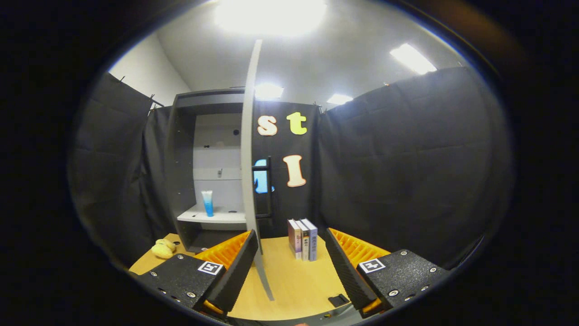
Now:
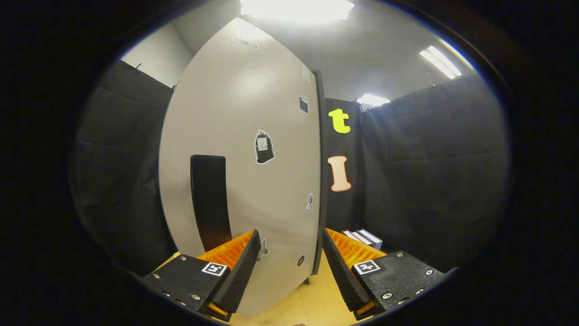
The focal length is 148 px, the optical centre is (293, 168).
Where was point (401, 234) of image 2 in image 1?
[357, 226]
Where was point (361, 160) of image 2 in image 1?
[317, 158]
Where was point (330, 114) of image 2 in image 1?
[288, 117]
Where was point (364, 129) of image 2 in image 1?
[321, 130]
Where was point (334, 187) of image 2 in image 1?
[289, 183]
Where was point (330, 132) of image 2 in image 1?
[286, 134]
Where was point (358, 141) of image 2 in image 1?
[314, 141]
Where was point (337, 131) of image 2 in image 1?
[293, 132]
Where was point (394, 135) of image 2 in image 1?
[346, 134]
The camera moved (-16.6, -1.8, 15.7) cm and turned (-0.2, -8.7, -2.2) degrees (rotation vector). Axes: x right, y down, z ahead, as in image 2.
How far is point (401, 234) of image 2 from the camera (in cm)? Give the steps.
Same point in image 1: (357, 226)
Lens distortion: too large to triangulate
Depth by eye ≈ 76.4 cm
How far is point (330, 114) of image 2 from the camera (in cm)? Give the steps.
Same point in image 1: (288, 117)
Lens distortion: too large to triangulate
Depth by eye ≈ 135.2 cm
